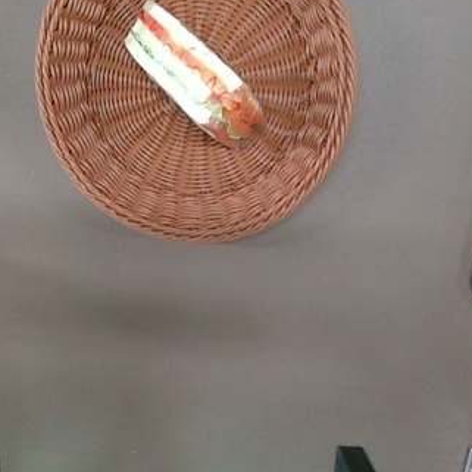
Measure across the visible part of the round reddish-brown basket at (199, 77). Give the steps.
True size ≈ 29.3 cm
Endpoints: (36, 77), (356, 77)
Size in pixels = 356 − 36 = 320 px
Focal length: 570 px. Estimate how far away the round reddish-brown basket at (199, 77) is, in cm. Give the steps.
Depth = focal length × true size / size in pixels = 570 × 29.3 / 320 = 52.2 cm
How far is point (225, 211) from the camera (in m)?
0.577
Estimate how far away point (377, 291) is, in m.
0.620
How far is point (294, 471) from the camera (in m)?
0.699
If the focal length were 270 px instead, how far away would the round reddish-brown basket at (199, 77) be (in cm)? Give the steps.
Depth = focal length × true size / size in pixels = 270 × 29.3 / 320 = 24.7 cm
